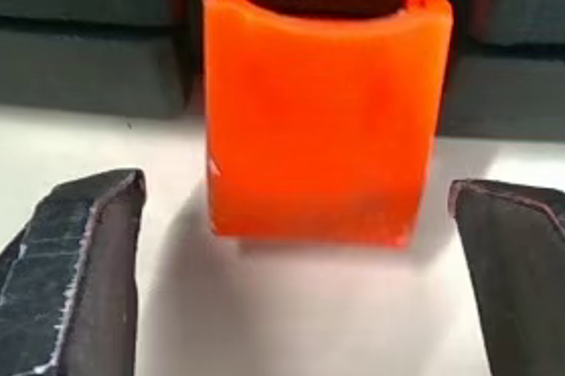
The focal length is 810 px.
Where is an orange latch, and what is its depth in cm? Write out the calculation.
Location: (327, 110)
Edges: (204, 84), (442, 98)
Span in pixels = sqrt((442 - 204)^2 + (98 - 84)^2) = 238 px
Physical span ≈ 2.8 cm
Distance from the camera = focal length * physical span / span in pixels = 810 * 2.8 / 238 = 9.5 cm
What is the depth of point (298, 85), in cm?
9.2
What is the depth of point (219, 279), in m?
0.12
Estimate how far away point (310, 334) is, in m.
0.12
